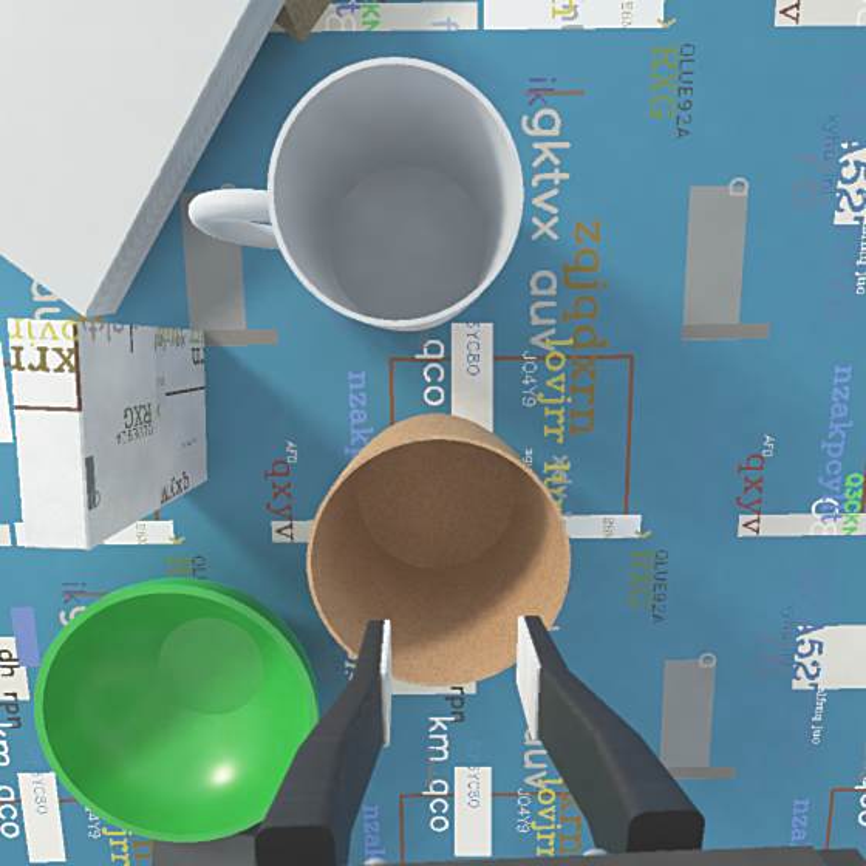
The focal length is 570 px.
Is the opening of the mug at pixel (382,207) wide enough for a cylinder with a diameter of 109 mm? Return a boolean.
False
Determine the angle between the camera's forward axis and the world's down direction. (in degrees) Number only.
9
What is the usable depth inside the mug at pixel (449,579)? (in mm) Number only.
96
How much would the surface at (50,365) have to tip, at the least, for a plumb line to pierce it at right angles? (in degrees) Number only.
0
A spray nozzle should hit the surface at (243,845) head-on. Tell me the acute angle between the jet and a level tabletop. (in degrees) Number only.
90
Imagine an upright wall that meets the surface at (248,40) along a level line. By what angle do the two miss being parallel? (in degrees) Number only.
0
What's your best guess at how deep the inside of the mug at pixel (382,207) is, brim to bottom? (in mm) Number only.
93
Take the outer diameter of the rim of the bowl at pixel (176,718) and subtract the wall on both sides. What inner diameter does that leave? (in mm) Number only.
124
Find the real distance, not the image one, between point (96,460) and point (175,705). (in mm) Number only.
182
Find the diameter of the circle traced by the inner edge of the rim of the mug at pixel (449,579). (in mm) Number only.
89
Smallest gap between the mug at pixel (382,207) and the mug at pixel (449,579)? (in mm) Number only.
37
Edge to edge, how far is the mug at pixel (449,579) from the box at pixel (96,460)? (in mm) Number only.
73
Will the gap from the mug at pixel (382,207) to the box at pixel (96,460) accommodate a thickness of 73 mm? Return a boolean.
False
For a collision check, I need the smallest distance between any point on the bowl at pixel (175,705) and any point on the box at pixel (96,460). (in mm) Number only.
37
